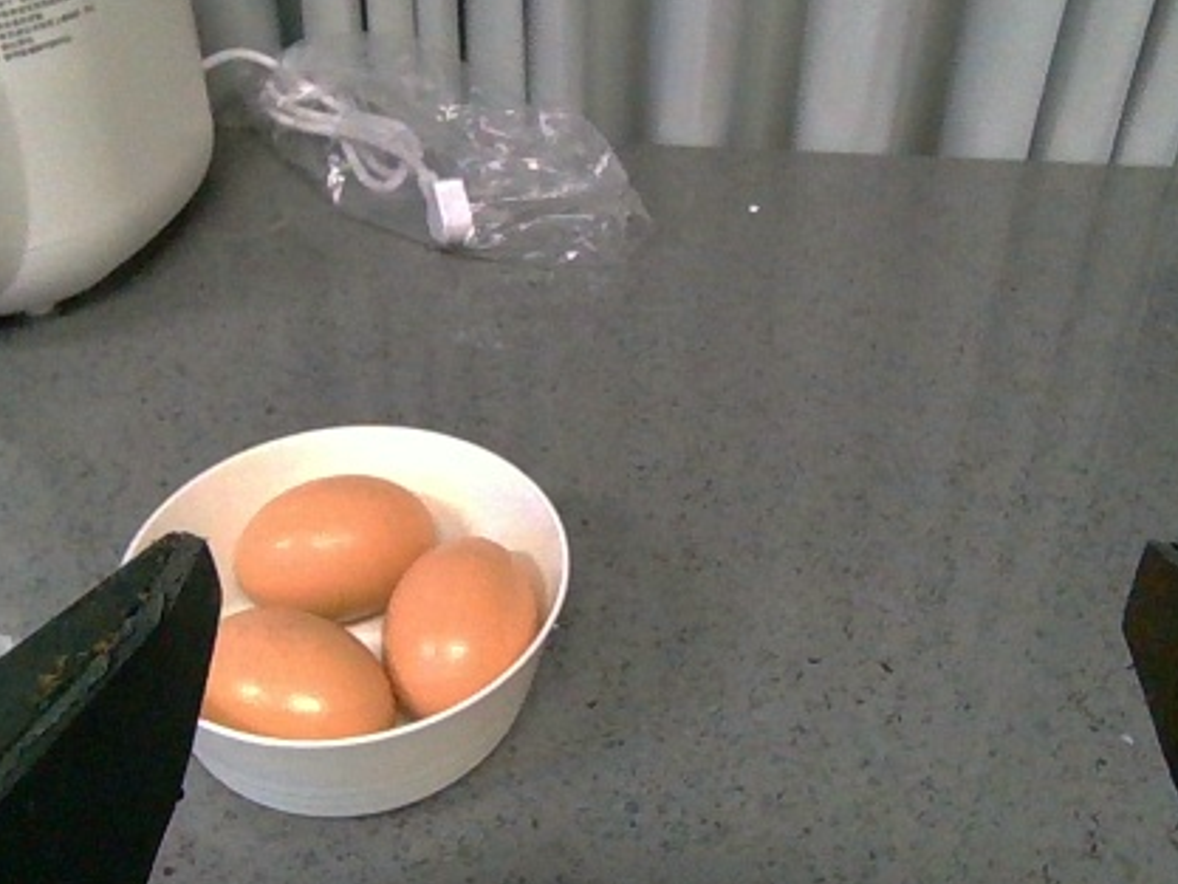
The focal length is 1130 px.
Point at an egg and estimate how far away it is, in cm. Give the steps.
Pixel: (337, 543)
Edge pixels: (247, 525), (413, 562)
Apparent span = sqrt((413 - 247)^2 + (562 - 525)^2) = 170 px
True span ≈ 4.9 cm
Depth = focal length * true span / apparent span = 1130 * 4.9 / 170 = 32.6 cm
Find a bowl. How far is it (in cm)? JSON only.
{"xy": [509, 501], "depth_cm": 33.3}
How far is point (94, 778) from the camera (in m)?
0.08
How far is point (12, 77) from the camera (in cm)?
41.7
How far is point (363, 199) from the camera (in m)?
0.59
